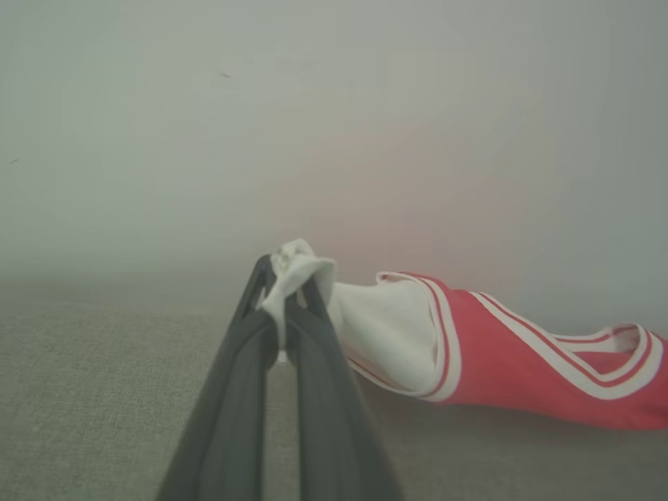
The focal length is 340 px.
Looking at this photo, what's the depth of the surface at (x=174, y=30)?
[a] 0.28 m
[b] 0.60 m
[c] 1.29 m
a
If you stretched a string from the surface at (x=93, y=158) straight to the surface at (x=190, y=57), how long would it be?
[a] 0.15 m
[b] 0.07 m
a
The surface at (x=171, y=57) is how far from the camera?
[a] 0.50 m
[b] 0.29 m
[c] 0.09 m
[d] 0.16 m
b
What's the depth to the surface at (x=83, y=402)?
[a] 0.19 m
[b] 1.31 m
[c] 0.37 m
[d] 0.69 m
a
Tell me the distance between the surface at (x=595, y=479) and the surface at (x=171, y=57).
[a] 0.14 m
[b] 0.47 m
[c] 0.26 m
b
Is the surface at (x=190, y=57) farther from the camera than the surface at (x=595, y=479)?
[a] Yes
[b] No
a
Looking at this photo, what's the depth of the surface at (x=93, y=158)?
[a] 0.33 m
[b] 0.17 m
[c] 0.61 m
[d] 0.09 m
a
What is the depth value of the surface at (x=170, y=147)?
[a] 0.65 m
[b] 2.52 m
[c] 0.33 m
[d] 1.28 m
c
